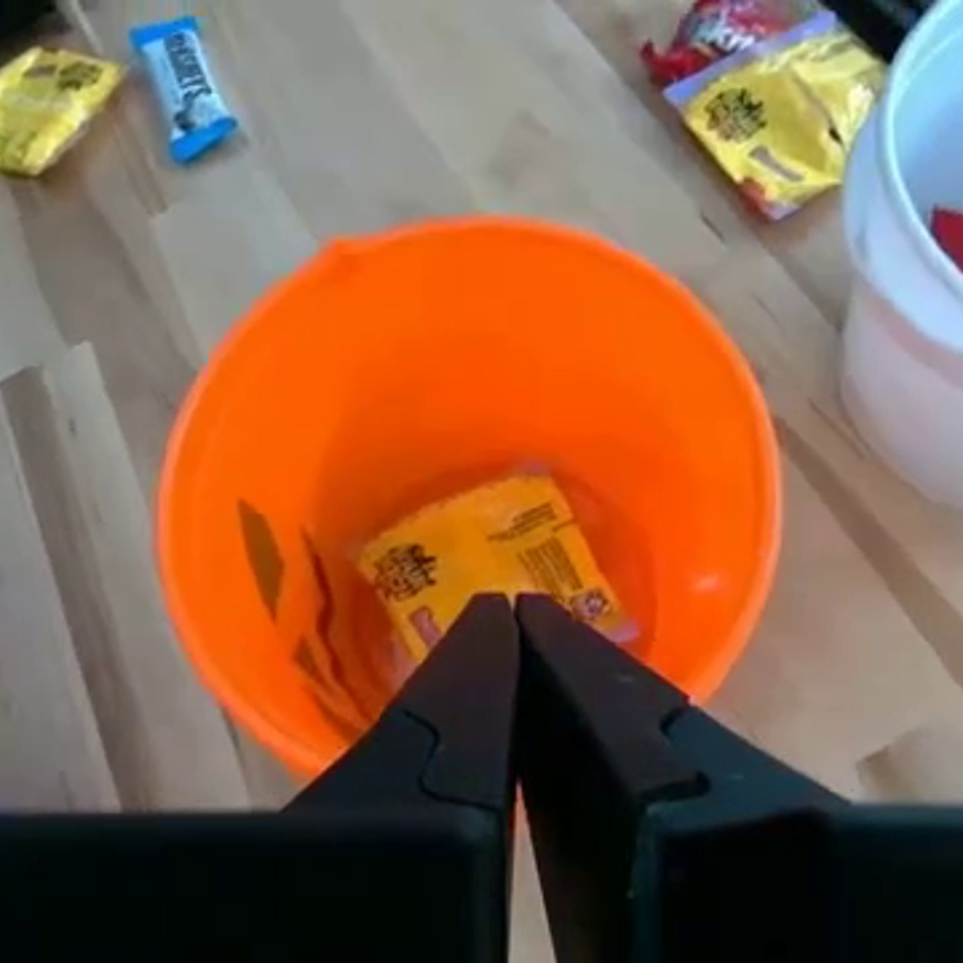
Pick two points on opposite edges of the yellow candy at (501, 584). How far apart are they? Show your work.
Actual span ≈ 7.0 cm
Edge pixels: (402, 637), (584, 542)
Span in the image = √((584 - 402)² + (637 - 542)²) = 205 px
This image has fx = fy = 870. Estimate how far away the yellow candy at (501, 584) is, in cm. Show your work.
Distance from the camera = focal length × actual span / span in the image = 870 × 7.0 / 205 = 29.7 cm
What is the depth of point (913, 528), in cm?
29.3
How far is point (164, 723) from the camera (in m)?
0.31
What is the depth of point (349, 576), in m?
0.30
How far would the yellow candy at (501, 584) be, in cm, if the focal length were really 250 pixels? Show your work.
Distance from the camera = focal length × actual span / span in the image = 250 × 7.0 / 205 = 8.5 cm
